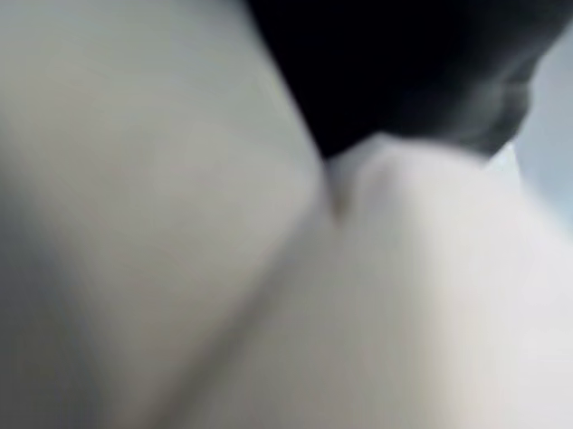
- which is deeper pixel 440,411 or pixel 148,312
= pixel 440,411
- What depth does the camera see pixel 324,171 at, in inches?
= 2.3
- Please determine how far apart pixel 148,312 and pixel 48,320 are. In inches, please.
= 0.5
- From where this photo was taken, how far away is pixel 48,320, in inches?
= 1.6
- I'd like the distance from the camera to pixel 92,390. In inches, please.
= 1.6
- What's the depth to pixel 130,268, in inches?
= 1.7
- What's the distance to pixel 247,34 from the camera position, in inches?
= 2.3
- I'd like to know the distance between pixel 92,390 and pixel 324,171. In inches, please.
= 2.2
